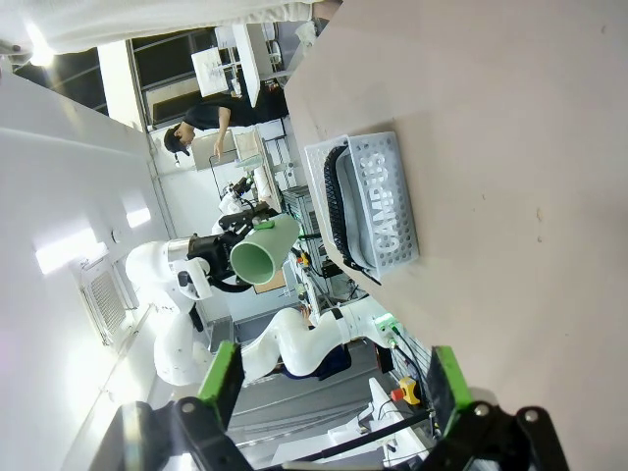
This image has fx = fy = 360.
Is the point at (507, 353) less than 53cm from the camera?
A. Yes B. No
A. Yes

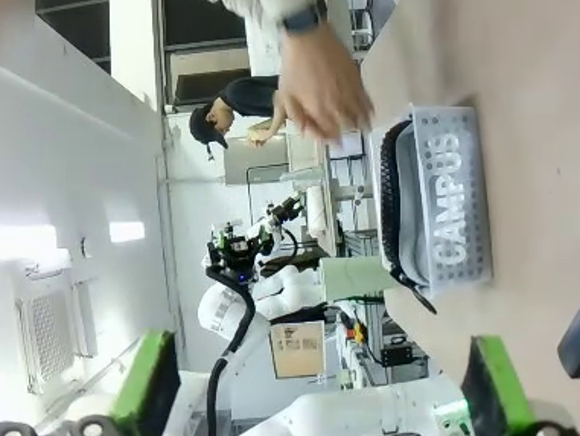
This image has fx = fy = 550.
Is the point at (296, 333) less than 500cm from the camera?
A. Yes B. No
A. Yes

